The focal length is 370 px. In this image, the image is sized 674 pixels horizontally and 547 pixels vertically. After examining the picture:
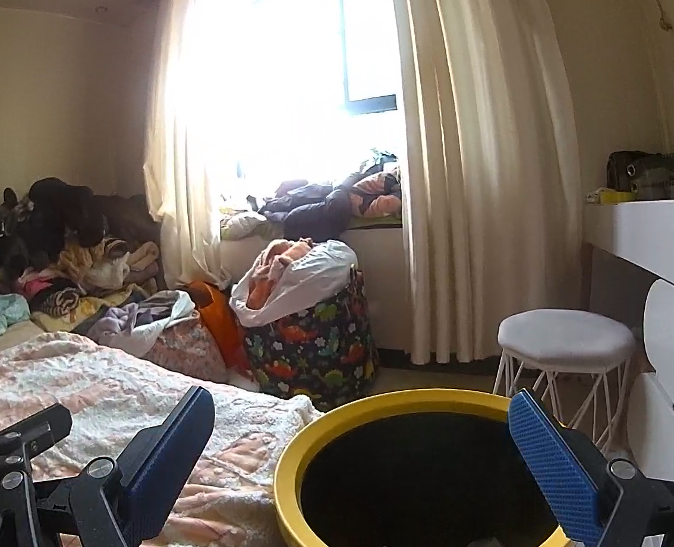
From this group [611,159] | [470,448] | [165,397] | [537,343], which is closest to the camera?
[470,448]

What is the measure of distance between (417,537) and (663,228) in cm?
63.6

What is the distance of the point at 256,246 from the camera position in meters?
1.853

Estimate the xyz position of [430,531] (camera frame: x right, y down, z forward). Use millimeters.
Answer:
(106, 308, 346)

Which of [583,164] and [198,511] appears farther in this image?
[583,164]

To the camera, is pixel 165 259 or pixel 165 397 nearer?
pixel 165 397

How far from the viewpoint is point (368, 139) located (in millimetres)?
2227

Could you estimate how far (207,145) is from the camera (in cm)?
177.1

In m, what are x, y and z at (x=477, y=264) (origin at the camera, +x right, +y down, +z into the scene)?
(0.507, -0.035, 1.254)

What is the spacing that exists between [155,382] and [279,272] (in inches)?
32.10

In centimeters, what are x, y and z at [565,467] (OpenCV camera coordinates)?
(5.5, 4.7, 6.7)

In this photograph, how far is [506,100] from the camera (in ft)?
3.599

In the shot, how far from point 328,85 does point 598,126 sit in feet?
5.809

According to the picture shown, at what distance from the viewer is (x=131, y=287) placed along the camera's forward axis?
68.02 inches

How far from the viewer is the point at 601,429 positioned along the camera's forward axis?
810mm

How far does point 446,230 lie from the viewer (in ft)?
4.165

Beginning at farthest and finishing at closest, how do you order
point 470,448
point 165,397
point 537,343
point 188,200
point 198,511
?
point 188,200
point 537,343
point 165,397
point 470,448
point 198,511

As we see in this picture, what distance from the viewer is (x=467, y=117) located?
1.180 metres

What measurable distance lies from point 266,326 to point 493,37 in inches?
54.03

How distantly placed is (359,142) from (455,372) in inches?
60.82

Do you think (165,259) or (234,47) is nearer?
(165,259)

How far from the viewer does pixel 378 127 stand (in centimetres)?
218.3

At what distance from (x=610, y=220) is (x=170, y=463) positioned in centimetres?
109.7
